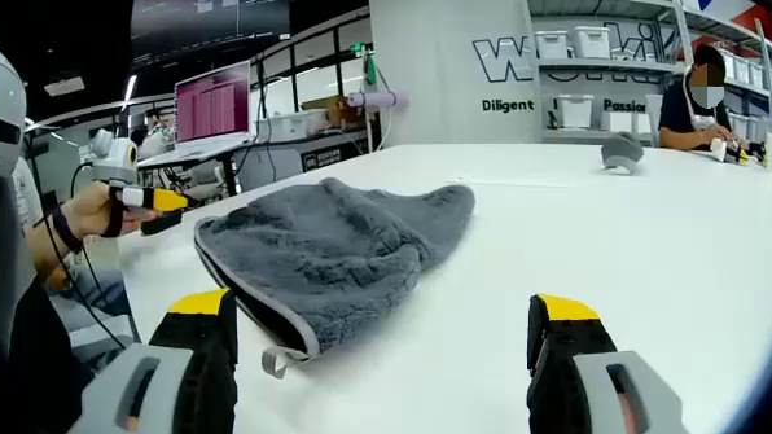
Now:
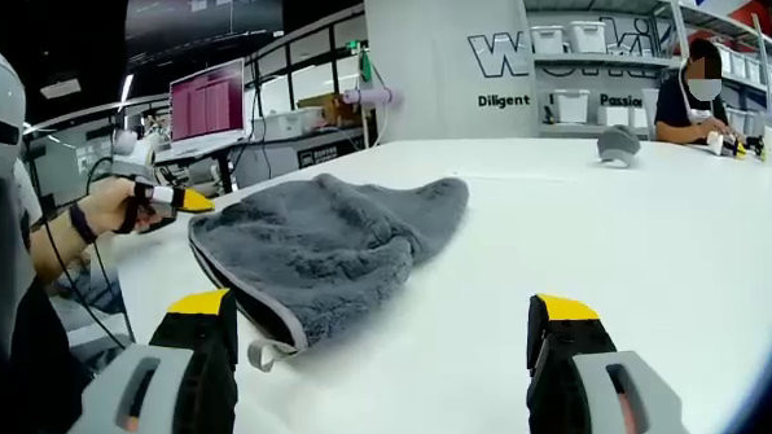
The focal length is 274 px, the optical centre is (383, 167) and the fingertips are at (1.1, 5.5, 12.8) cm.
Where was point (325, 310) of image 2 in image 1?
[337, 317]
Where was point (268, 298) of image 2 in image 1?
[279, 305]
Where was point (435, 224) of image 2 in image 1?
[442, 231]
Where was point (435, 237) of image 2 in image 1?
[443, 245]
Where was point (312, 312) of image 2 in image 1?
[324, 320]
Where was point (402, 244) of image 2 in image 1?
[411, 252]
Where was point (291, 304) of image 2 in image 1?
[303, 311]
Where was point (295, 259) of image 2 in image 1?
[304, 265]
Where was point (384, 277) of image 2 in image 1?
[393, 285]
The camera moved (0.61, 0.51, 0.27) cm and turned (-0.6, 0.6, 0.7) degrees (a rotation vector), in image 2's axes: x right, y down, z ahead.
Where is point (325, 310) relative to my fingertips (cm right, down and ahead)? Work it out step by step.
In image 1: (337, 317)
Lens distortion: too large to triangulate
Depth by eye ≈ 14.9 cm
Right of the camera ≈ -3.5 cm
Down from the camera ≈ 8.8 cm
Offset = (right, down, depth) - fingertips = (-3.5, 8.8, 14.9) - (1.1, 5.5, 12.8) = (-4.6, 3.3, 2.1) cm
Between the fingers? no
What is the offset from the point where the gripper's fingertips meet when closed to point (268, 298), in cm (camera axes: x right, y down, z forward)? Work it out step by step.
In image 1: (279, 305)
Lens distortion: too large to triangulate
Depth by eye ≈ 15.5 cm
Right of the camera ≈ -7.6 cm
Down from the camera ≈ 8.7 cm
Offset = (right, down, depth) - fingertips = (-7.6, 8.7, 15.5) - (1.1, 5.5, 12.8) = (-8.7, 3.2, 2.7) cm
Between the fingers? no
